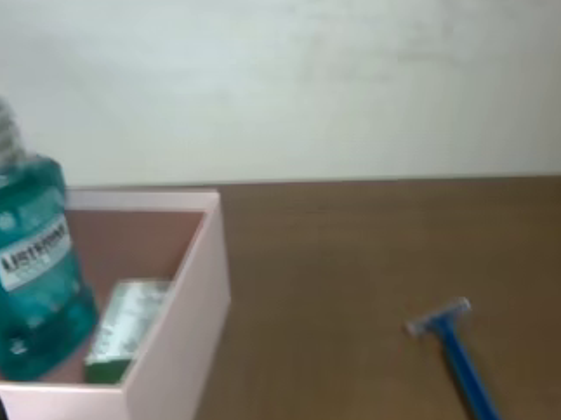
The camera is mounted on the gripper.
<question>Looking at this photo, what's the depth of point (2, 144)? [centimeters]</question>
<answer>31.3 cm</answer>
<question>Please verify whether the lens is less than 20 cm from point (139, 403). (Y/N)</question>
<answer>N</answer>
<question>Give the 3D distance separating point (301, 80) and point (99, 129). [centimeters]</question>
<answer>23.0 cm</answer>
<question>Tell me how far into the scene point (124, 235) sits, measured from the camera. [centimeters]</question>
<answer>41.6 cm</answer>
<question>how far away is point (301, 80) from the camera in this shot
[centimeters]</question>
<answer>59.3 cm</answer>
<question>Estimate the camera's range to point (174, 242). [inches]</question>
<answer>16.2 in</answer>
